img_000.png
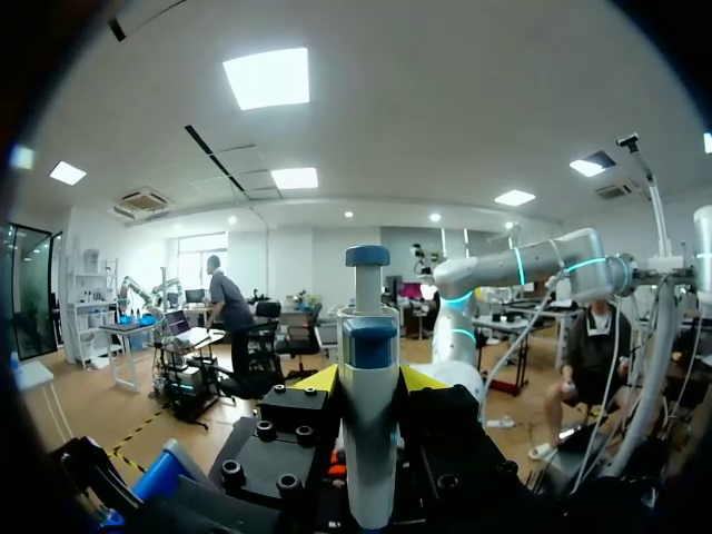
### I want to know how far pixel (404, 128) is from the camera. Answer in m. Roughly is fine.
1.9

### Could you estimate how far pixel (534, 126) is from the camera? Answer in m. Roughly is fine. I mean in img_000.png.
1.5

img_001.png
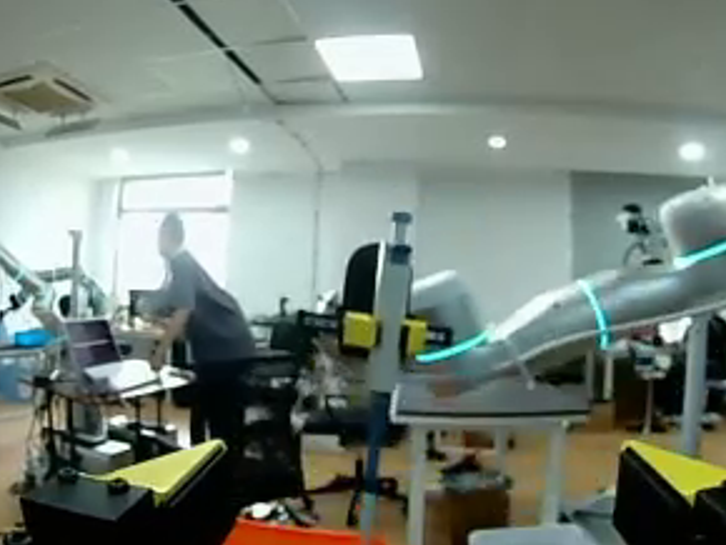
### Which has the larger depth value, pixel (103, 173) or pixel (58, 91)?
pixel (103, 173)

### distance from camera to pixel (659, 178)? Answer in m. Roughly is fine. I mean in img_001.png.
5.1

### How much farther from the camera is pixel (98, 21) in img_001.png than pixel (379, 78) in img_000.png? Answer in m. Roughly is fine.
1.3

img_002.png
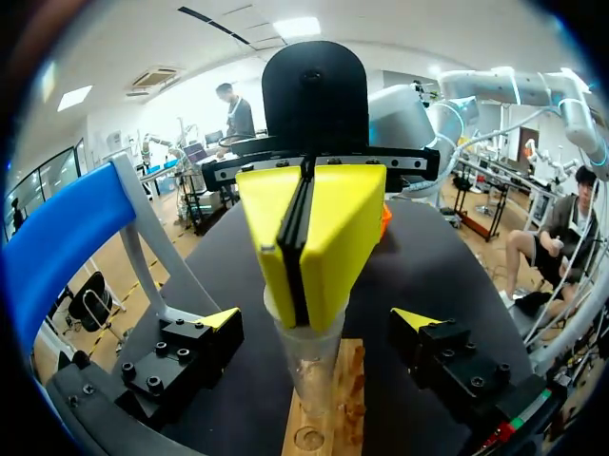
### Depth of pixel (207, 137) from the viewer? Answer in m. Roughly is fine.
4.7

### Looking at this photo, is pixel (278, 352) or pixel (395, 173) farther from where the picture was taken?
pixel (278, 352)

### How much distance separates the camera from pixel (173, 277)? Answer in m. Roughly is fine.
0.2

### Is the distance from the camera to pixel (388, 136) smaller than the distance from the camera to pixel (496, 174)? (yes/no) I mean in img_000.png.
yes

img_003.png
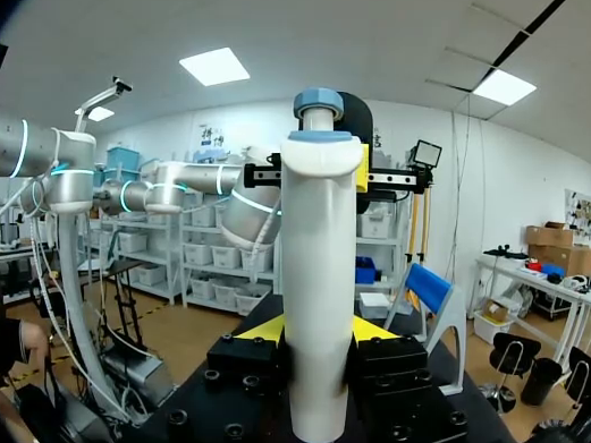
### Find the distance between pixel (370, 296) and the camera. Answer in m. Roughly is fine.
0.9

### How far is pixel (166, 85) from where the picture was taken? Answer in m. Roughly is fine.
2.3

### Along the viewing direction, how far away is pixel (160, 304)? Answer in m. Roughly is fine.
2.5

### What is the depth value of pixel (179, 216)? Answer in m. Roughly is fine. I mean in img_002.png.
2.4

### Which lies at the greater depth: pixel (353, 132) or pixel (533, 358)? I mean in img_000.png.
pixel (533, 358)

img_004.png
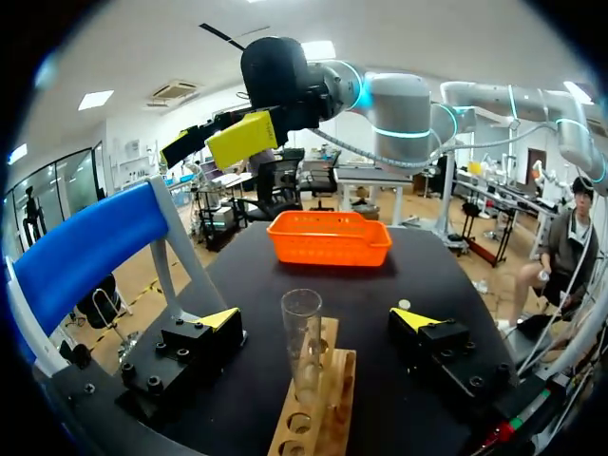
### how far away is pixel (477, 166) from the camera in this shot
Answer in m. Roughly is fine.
3.1

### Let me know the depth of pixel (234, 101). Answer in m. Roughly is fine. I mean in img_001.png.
4.0

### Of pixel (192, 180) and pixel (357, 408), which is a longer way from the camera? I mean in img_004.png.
pixel (192, 180)

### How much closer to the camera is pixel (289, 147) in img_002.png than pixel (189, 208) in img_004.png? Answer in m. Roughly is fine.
3.6

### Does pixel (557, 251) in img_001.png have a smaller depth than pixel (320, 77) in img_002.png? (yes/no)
no

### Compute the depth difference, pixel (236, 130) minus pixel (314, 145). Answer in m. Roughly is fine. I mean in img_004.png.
-4.7

